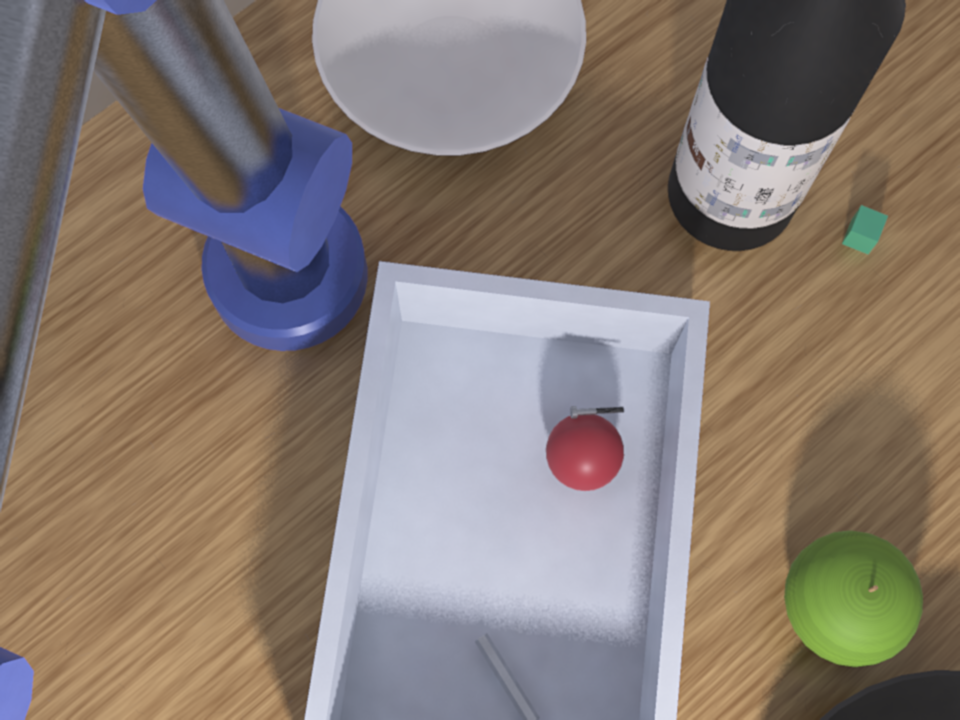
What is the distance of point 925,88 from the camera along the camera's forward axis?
90.3cm

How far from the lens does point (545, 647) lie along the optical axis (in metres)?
0.785

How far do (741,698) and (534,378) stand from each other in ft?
0.769

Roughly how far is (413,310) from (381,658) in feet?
0.711

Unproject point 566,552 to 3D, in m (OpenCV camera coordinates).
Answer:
(0.054, 0.119, 0.802)

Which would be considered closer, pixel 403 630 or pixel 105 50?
pixel 105 50

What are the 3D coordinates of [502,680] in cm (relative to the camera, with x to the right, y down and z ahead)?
(1.3, 19.1, 77.2)

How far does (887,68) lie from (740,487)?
0.322m

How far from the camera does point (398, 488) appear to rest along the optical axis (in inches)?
32.04

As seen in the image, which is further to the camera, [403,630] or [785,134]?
[403,630]

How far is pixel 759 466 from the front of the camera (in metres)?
0.822

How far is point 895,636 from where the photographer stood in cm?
73.0

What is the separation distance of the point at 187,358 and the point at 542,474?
0.242 m

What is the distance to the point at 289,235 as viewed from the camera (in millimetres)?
674

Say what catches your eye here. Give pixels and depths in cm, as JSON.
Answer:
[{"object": "block", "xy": [865, 229], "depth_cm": 84.7}, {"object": "bolt", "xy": [594, 411], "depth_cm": 78.6}]

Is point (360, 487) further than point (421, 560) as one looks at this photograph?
No

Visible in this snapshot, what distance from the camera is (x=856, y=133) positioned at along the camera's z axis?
0.892 metres

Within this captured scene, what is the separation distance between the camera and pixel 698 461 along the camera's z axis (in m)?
0.823
